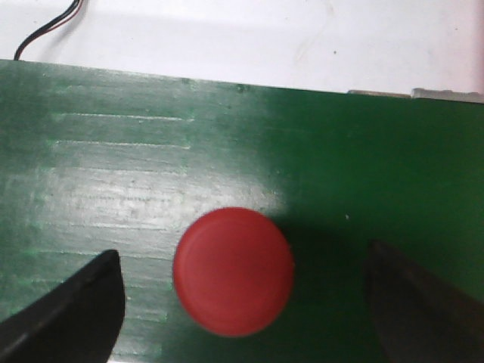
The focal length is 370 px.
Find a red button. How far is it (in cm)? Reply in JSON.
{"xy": [234, 262], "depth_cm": 11.3}
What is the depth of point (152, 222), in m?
0.193
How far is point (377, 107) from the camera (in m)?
0.197
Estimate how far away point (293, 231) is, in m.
0.189
